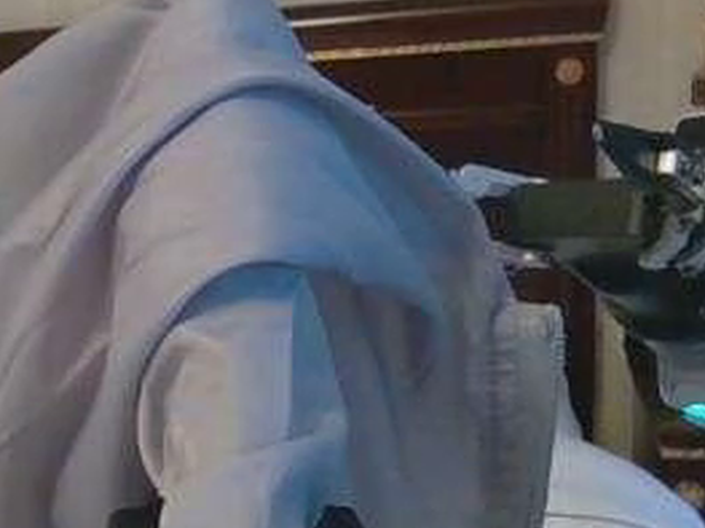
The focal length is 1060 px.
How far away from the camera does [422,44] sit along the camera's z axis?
1.924 meters

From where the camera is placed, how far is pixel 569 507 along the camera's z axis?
111.8cm

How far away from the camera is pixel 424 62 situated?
1.932 meters

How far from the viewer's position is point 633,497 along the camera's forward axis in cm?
116.6

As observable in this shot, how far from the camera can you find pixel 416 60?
1.932 m

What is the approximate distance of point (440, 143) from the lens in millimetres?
1959

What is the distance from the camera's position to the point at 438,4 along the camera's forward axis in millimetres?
1911

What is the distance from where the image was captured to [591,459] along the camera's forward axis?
4.163 ft

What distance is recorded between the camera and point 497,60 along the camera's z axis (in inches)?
75.63
